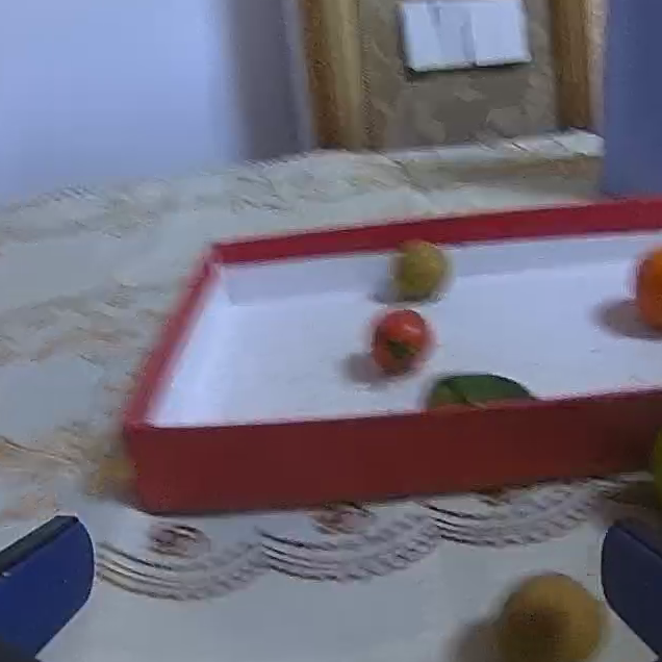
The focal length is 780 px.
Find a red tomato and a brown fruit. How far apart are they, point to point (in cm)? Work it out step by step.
Red tomato: pixel (401, 340), depth: about 30.5 cm
Brown fruit: pixel (549, 627), depth: about 16.4 cm
Gap in the image plane: about 6.9 cm
Depth gap = 30.5 - 16.4 = 14.1 cm
Straight-line distance = sqrt(gap in the image plane^2 + depth gap^2) = sqrt(6.9^2 + 14.1^2) = 15.7 cm
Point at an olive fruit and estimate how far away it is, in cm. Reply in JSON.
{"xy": [422, 271], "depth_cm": 37.1}
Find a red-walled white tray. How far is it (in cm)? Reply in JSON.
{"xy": [372, 453], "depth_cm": 23.3}
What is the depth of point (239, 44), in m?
0.979
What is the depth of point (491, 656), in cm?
18.0
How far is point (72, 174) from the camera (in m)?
0.980
